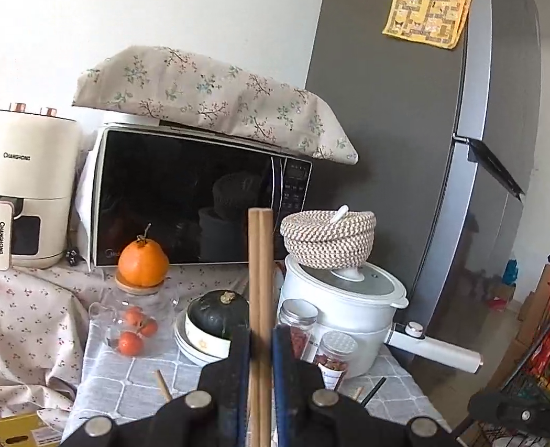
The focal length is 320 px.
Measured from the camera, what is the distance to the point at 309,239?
1.747ft

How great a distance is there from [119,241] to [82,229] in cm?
10.0

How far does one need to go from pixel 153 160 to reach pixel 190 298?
30.7 centimetres

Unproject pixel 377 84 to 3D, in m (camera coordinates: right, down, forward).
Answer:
(0.281, -0.385, 0.798)

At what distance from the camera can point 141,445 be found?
0.06 meters

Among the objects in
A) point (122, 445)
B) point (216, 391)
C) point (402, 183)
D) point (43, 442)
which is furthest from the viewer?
point (402, 183)

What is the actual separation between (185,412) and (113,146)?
502 millimetres

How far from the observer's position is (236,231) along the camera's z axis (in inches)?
26.70

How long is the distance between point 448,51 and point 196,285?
819mm

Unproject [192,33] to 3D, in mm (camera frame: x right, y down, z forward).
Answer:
(-227, -555, 793)

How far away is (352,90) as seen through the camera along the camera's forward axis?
34.04 inches

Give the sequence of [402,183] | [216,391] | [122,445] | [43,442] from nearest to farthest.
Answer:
1. [122,445]
2. [216,391]
3. [43,442]
4. [402,183]

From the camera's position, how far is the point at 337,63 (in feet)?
2.99

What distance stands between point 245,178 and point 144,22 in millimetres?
556

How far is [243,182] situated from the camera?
2.119ft

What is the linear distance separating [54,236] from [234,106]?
420 mm

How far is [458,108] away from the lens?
620mm

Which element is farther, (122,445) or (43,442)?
(43,442)

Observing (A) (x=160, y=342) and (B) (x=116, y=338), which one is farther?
(A) (x=160, y=342)

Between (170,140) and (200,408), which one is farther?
(170,140)

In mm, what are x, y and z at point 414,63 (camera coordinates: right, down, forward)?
(359, -417, 702)

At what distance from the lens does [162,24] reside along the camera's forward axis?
738 mm

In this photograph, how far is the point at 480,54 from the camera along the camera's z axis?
559 millimetres
